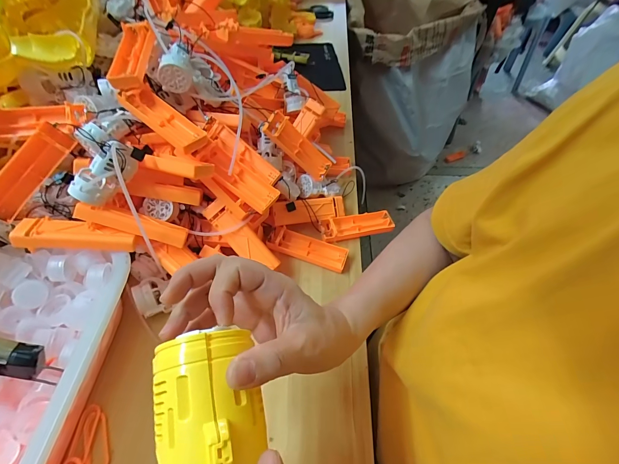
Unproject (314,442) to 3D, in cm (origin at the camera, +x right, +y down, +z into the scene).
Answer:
(0.4, 20.4, 30.5)

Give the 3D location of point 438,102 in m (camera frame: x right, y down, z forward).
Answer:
(0.490, -0.495, 1.226)

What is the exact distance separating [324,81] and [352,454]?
80.5cm

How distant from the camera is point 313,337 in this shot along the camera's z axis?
0.687 feet

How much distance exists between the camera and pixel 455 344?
0.23 meters

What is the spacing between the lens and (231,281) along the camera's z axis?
20.6 cm

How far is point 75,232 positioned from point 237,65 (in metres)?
0.30

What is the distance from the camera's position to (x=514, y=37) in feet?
4.47

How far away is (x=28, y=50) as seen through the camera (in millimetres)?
348

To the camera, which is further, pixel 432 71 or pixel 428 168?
pixel 428 168

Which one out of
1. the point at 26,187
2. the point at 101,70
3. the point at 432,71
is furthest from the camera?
the point at 432,71

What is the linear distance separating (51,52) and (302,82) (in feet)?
1.03

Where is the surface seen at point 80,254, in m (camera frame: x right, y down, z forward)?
(-0.239, 0.024, 0.324)

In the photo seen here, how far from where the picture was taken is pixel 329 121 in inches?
22.96

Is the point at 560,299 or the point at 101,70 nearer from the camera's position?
the point at 560,299

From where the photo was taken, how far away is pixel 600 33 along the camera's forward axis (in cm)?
176.0

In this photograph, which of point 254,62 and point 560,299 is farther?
point 254,62

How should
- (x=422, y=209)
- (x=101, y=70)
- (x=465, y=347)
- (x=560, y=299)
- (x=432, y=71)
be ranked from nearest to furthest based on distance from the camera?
(x=560, y=299) < (x=465, y=347) < (x=101, y=70) < (x=432, y=71) < (x=422, y=209)

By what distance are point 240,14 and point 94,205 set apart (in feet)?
2.12

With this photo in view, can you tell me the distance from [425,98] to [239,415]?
50.67 inches

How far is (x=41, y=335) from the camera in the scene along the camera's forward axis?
29.1cm

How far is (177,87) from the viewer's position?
359mm

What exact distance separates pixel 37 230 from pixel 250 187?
21.4 centimetres
